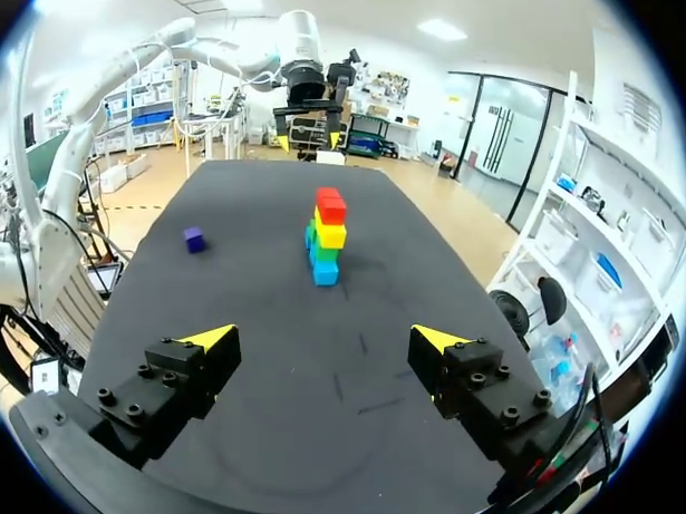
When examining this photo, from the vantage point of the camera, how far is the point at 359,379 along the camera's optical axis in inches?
9.82

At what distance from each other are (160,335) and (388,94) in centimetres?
494.2

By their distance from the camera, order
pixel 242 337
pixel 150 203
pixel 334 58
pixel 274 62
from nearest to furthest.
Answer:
pixel 242 337 → pixel 274 62 → pixel 150 203 → pixel 334 58

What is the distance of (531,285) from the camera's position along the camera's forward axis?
1.104 m

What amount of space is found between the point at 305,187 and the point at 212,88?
4.130 meters

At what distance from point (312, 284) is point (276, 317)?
3.26 inches

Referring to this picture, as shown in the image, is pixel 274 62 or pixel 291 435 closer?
pixel 291 435

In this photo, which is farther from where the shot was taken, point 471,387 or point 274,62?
point 274,62

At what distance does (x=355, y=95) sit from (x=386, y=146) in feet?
3.915

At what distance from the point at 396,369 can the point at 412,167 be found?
4.332 metres

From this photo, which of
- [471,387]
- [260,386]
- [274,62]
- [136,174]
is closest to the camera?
[471,387]

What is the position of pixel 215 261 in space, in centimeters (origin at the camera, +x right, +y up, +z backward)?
(-20.8, -0.9, -34.8)

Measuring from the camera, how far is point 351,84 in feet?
6.911

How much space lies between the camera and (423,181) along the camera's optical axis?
11.546 ft

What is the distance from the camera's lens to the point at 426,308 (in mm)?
359

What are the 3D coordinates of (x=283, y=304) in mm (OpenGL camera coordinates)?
(-81, -67, -315)

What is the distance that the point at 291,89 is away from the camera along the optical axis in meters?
0.351

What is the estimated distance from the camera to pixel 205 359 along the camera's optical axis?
0.068m

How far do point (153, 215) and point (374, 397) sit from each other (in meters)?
2.212

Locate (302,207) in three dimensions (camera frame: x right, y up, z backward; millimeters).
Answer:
(-93, 114, -535)

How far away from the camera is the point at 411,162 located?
173.43 inches

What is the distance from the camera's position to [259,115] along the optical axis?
3.433 m
